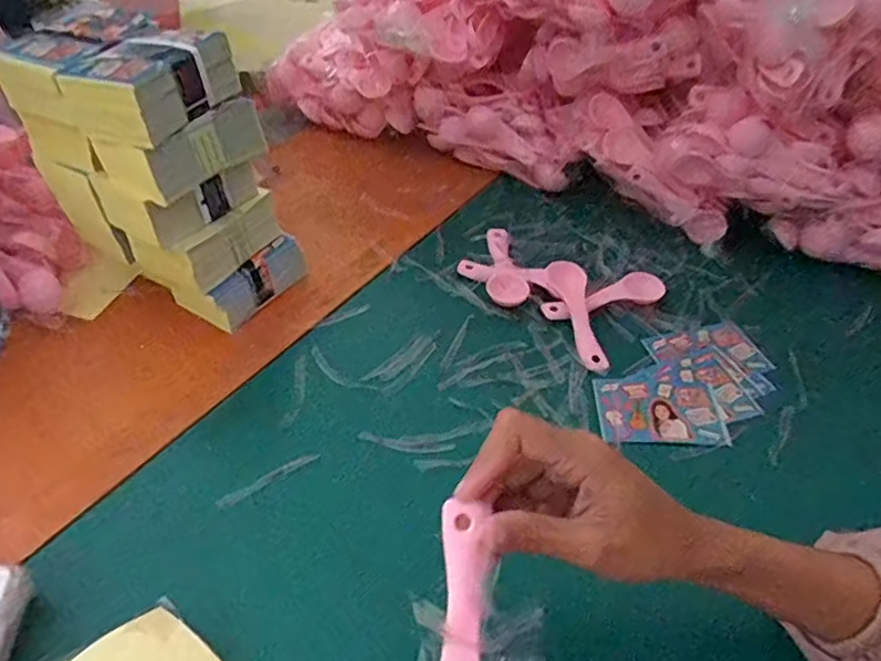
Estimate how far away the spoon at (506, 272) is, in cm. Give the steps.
Edge pixels: (489, 229), (520, 305)
Actual span parallel to the image plane: about 7.5 cm
Apparent span = sqrt((520 - 489)^2 + (305 - 229)^2) = 82 px
Focal length: about 640 px
Depth = focal length * actual span / apparent span = 640 * 7.5 / 82 = 58.5 cm
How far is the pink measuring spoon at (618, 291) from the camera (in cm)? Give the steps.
Edge pixels: (540, 307), (665, 284)
Actual span parallel to the image plane: about 11.1 cm
Apparent span = sqrt((665 - 540)^2 + (307 - 284)^2) = 127 px
Depth = focal length * actual span / apparent span = 640 * 11.1 / 127 = 55.9 cm
